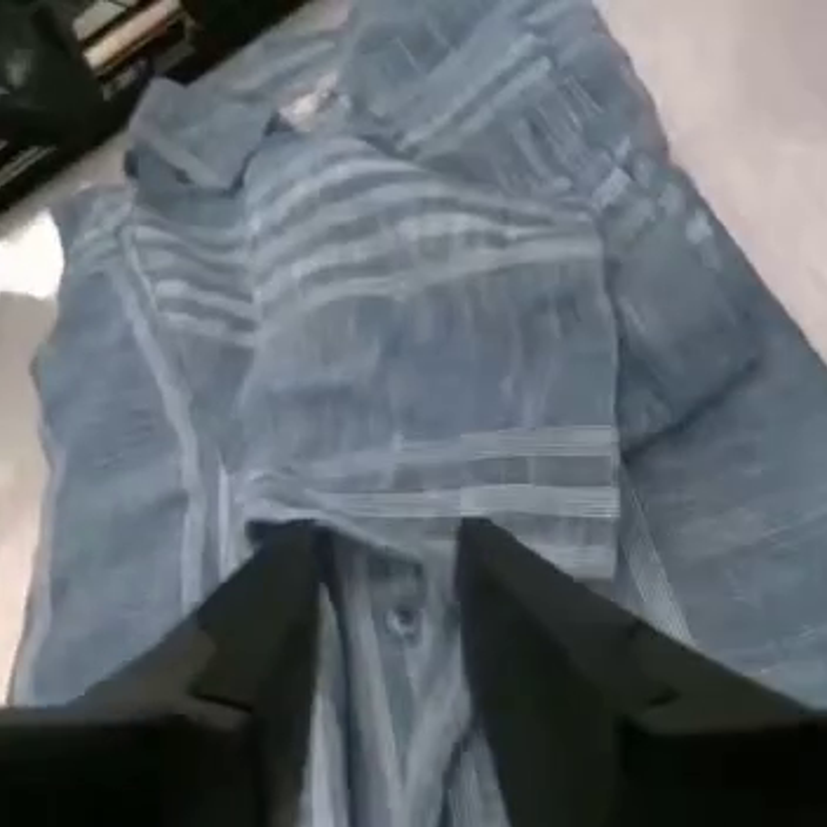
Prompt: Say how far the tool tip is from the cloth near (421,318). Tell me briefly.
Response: The separation between the fingertips and the cloth near (421,318) measures 196 mm.

